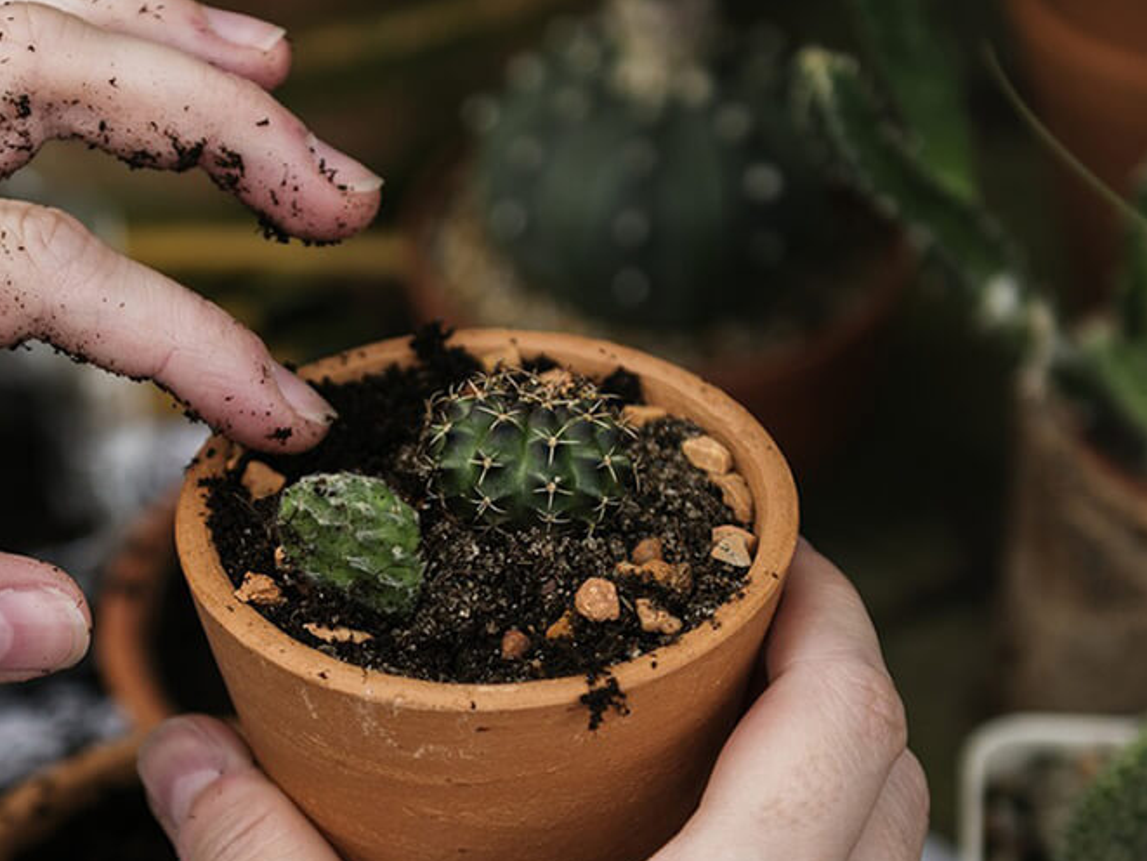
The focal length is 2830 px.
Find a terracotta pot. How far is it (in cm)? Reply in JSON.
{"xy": [498, 747], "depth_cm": 38.5}
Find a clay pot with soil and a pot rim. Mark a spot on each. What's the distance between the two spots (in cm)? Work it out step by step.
Clay pot with soil: at (493, 610), depth ≈ 40.1 cm
Pot rim: at (540, 690), depth ≈ 38.0 cm
Gap across the image ≈ 1.1 cm
Depth gap = 40.1 - 38.0 = 2.1 cm
Distance = sqrt(gap across the image^2 + depth gap^2) = sqrt(1.1^2 + 2.1^2) = 2.4 cm
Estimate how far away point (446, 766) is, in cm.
38.9
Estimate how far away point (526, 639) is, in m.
0.393
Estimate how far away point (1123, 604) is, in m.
0.582
